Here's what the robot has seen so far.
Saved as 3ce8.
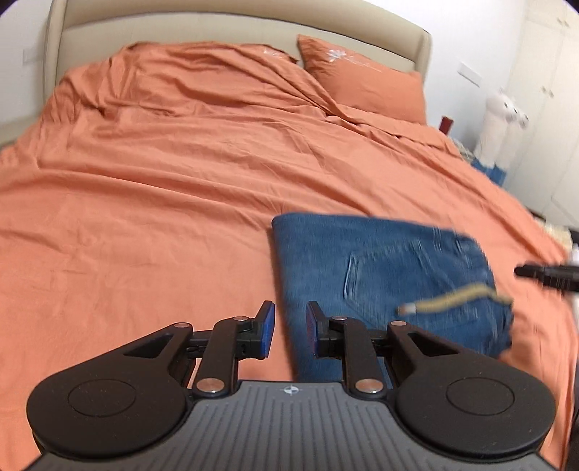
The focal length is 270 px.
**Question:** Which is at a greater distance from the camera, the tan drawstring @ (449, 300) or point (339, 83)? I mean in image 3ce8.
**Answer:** Looks like point (339, 83).

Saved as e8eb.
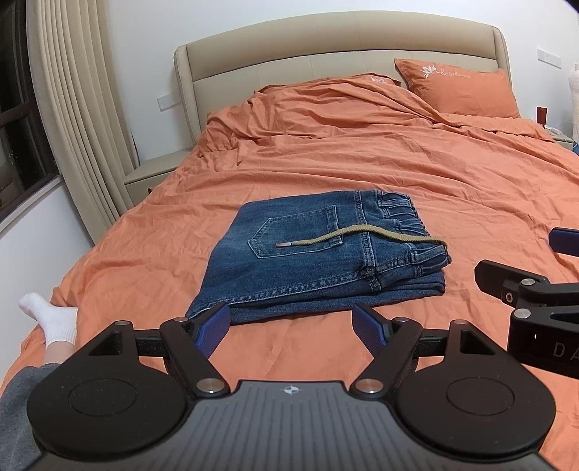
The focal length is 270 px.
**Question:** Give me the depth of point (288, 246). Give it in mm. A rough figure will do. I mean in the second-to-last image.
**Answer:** Approximately 314 millimetres.

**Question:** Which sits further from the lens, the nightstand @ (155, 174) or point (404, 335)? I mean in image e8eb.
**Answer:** The nightstand @ (155, 174) is the more distant one.

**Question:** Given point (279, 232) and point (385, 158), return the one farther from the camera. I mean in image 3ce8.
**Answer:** Point (385, 158) is farther.

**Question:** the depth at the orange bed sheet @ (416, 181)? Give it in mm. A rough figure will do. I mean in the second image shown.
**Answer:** I'd estimate 533 millimetres.

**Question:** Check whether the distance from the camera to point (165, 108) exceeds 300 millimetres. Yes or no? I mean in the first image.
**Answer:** Yes

